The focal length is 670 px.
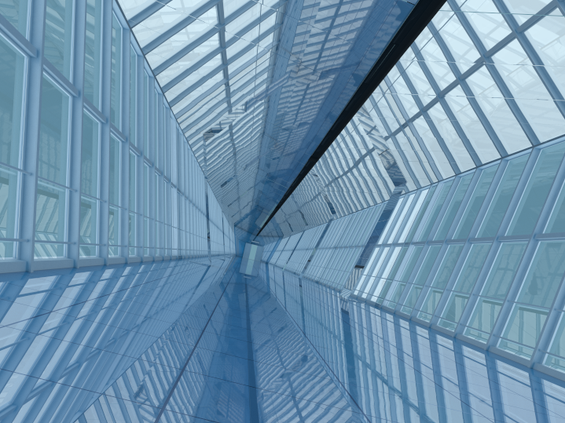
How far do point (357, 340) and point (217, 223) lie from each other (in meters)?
34.6

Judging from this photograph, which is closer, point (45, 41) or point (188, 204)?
point (188, 204)

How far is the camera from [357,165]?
2006 centimetres

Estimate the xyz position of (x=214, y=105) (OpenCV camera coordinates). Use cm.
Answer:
(-180, -278, 1766)

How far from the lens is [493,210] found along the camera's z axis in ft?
112

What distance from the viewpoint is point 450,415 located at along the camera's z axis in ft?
15.6

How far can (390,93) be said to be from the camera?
10.9m

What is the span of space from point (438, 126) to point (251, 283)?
21.5 feet

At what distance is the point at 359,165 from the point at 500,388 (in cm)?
1341

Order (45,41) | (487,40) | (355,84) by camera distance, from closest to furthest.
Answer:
(487,40) < (355,84) < (45,41)

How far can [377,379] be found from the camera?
220 inches

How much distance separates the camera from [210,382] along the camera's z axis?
3831 mm

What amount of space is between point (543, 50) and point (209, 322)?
526cm

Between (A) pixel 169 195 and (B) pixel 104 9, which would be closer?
(B) pixel 104 9

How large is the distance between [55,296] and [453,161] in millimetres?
14576

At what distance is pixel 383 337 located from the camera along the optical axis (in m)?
10.1

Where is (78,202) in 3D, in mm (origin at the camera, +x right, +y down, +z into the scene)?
(-2721, -143, 9174)

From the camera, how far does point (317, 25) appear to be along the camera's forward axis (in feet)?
28.7

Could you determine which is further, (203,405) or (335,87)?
(335,87)

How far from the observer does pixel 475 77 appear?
9683mm

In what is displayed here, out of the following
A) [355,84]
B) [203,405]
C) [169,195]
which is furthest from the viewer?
[169,195]

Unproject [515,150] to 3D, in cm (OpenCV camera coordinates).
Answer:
(565, -148, 1640)

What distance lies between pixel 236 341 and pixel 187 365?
1.59 metres
